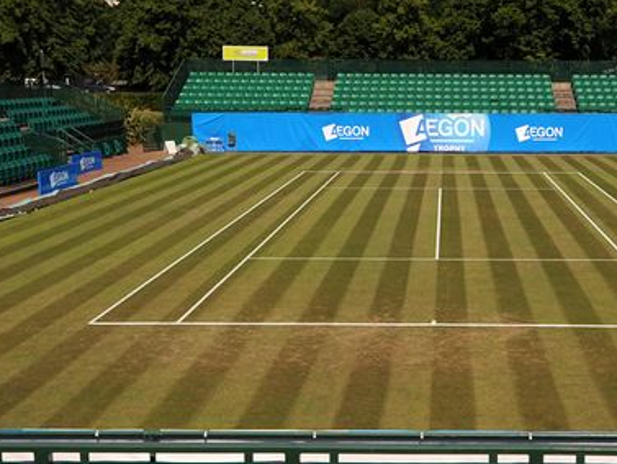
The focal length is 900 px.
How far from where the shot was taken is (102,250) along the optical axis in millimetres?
28466

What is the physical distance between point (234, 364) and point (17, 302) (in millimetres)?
7603

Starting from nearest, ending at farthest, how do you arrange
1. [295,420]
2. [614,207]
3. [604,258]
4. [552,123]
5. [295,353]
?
1. [295,420]
2. [295,353]
3. [604,258]
4. [614,207]
5. [552,123]

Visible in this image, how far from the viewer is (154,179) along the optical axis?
45143 millimetres

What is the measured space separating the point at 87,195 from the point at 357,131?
22.0 m

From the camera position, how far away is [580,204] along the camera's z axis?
3499cm

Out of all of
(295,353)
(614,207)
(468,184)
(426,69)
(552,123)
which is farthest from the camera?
(426,69)

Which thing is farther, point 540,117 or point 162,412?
point 540,117

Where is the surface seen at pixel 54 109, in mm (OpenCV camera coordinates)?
(-15067, -7362, 56870)

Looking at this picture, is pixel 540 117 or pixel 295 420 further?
pixel 540 117

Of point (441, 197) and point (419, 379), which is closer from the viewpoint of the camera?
point (419, 379)

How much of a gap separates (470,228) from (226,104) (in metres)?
36.8

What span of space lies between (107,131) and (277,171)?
15485 millimetres

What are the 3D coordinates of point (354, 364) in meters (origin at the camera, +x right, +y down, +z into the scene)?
(0.87, 2.50, 16.89)

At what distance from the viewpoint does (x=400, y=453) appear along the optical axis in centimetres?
744

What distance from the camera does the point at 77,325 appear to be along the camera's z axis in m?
20.3

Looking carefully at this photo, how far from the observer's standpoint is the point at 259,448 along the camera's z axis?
7.66 meters

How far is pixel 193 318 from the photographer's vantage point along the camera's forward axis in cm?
2051

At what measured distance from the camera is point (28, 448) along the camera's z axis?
790cm

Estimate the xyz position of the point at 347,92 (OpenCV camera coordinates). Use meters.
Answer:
(2.91, -10.09, 65.52)

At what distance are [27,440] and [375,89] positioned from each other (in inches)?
2292

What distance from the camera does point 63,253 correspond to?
28090 millimetres

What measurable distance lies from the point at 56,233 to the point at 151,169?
1782 cm
